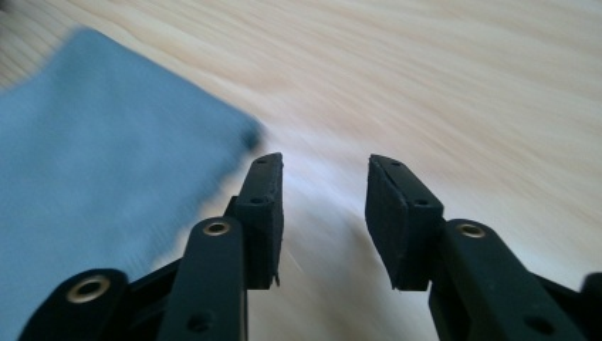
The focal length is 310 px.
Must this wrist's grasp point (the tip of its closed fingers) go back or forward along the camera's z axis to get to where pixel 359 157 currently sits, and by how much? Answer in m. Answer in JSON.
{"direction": "forward", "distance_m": 0.020}

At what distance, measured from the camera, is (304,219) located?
120 mm

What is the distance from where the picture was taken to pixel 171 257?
0.372 feet

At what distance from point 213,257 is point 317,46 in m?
0.140

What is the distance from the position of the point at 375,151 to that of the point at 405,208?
6.4 centimetres

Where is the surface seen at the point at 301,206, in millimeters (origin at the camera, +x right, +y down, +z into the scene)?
(1, 14, 122)

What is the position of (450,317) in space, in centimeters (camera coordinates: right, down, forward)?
(3.2, 3.1, 6.4)

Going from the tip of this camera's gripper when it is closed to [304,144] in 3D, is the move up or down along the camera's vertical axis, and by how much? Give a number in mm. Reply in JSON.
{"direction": "up", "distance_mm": 20}

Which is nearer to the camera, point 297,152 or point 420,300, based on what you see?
point 420,300

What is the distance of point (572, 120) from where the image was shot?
0.138 metres

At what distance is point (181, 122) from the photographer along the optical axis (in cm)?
14.5

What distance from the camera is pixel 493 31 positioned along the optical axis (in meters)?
0.169

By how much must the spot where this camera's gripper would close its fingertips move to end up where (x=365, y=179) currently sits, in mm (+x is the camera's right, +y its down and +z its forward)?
(18, -5, 15)

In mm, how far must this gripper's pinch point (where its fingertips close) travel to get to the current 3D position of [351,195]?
16

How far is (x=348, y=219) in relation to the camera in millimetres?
119

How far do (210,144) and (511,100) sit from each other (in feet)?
0.467

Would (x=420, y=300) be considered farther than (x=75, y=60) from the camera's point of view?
No

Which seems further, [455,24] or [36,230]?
[455,24]

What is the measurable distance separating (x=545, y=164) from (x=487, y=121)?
29mm

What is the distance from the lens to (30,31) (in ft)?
0.606

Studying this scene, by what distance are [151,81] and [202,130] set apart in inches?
1.82

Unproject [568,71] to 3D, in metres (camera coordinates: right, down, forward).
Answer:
(0.134, -0.050, 0.153)

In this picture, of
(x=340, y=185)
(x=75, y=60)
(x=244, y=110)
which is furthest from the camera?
(x=75, y=60)

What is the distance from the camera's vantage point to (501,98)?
14.6cm

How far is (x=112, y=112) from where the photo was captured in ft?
0.493

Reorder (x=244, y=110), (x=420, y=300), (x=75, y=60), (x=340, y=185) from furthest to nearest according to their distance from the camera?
1. (x=75, y=60)
2. (x=244, y=110)
3. (x=340, y=185)
4. (x=420, y=300)

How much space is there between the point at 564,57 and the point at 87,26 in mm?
268
